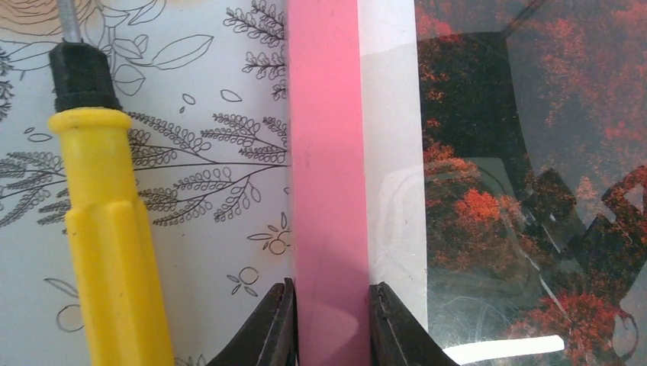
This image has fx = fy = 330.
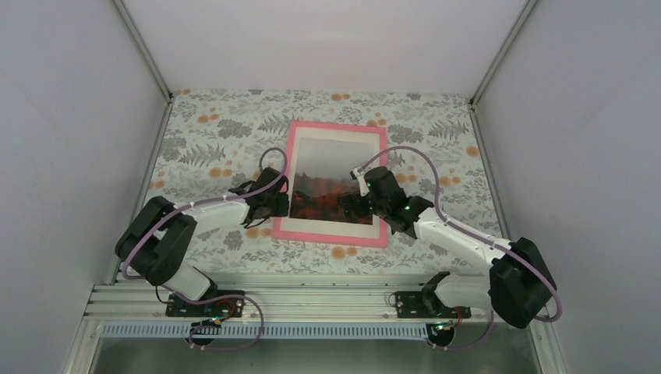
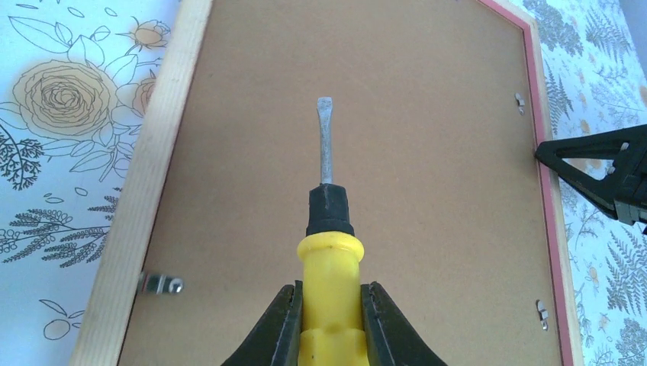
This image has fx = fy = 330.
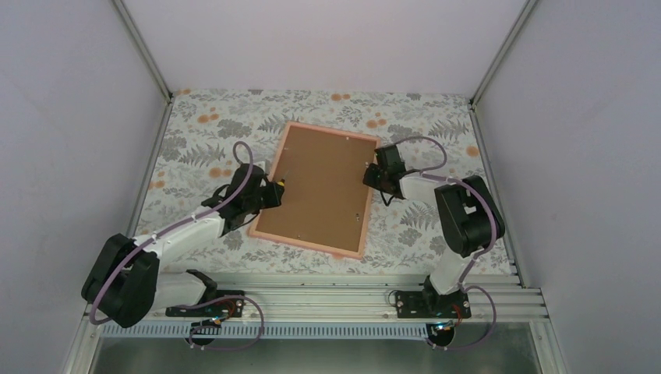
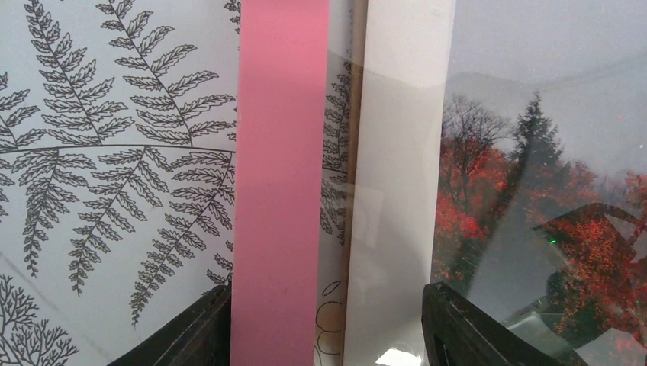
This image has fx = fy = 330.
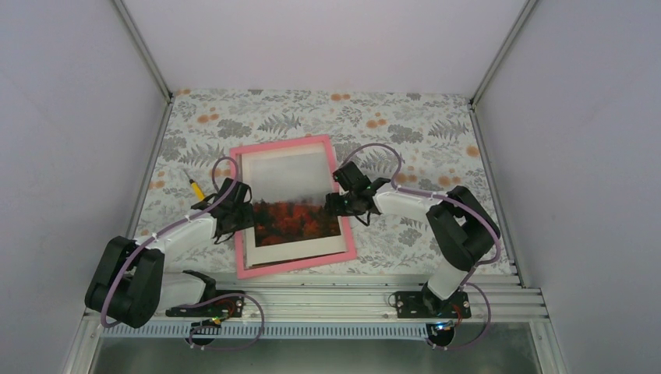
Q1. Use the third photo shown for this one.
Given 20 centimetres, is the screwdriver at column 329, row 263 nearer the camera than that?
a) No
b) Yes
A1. b)

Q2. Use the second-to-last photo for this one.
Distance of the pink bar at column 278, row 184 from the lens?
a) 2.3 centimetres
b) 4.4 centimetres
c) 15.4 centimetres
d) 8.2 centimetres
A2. d)

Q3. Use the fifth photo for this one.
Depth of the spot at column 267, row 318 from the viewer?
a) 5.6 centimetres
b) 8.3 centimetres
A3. b)

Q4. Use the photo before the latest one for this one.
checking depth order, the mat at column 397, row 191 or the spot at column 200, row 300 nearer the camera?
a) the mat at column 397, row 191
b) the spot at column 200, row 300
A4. b)

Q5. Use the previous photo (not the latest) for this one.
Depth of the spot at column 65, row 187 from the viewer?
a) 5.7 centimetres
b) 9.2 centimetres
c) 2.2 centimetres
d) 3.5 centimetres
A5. b)

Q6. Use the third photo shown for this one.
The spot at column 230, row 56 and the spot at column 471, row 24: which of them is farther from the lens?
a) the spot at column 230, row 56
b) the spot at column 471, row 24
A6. b)

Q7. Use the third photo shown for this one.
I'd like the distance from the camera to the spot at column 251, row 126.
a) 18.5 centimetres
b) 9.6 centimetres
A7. a)

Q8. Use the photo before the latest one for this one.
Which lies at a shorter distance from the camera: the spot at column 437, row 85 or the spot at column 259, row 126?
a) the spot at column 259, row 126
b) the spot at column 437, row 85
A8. a)

